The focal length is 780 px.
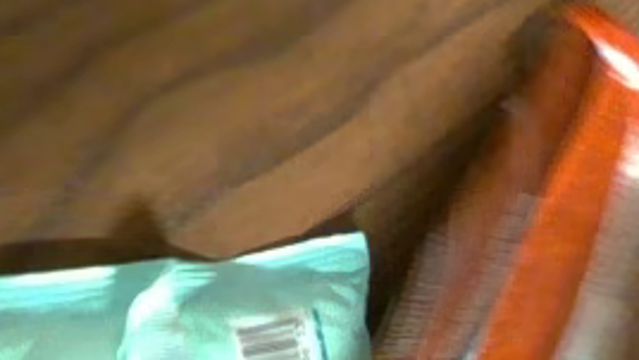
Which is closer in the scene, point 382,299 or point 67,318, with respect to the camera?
point 67,318

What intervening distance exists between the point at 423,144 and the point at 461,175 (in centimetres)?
1.3

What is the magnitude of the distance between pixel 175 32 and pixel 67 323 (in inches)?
2.53

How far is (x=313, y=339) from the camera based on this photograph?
0.488 ft

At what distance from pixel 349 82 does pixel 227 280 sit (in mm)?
55

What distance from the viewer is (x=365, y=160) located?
0.180 meters

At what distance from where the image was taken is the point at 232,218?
172mm

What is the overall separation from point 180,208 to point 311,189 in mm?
29

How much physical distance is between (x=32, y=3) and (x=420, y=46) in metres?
0.087

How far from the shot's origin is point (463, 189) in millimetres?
183

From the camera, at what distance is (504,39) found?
0.626 ft

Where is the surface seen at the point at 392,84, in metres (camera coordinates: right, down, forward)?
(0.017, -0.023, 0.182)

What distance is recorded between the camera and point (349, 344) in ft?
0.506

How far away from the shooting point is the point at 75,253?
16.3 centimetres

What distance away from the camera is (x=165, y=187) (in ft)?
0.551

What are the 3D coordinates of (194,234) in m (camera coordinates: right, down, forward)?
(-0.027, 0.012, 0.169)

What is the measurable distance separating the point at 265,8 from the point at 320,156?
0.117ft

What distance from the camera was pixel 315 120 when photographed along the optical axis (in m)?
0.177

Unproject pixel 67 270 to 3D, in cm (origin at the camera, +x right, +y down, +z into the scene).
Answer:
(-5.0, 1.8, 15.8)

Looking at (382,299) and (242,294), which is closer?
(242,294)

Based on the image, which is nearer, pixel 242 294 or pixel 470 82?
pixel 242 294
